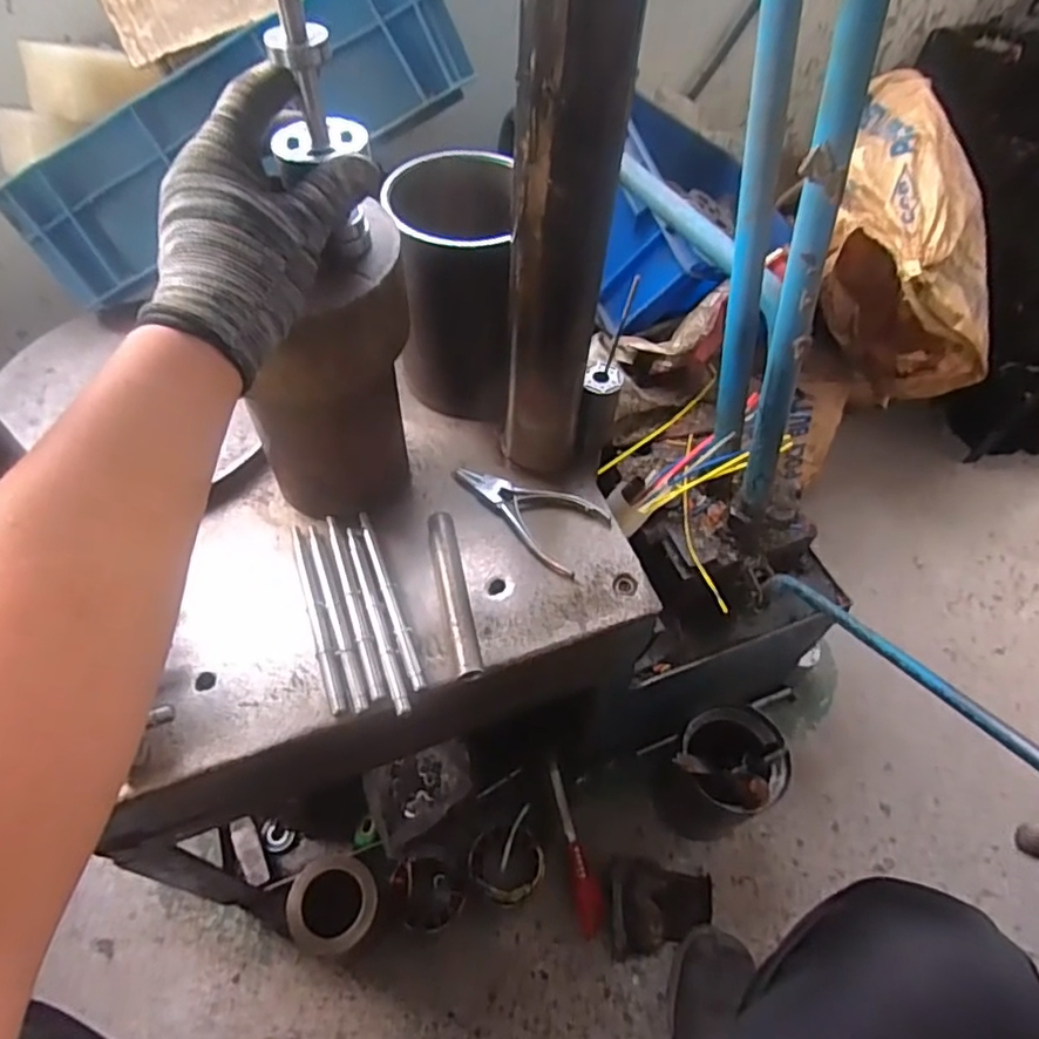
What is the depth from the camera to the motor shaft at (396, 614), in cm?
53.4
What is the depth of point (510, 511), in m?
0.58
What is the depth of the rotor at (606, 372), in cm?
59.3
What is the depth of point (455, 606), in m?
0.52
